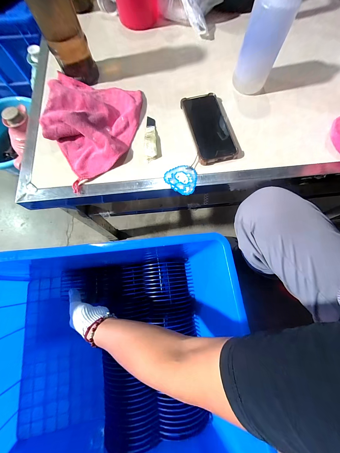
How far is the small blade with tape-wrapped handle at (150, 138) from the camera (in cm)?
36.7
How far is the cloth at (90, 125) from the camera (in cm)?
35.8
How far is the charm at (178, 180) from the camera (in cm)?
34.5
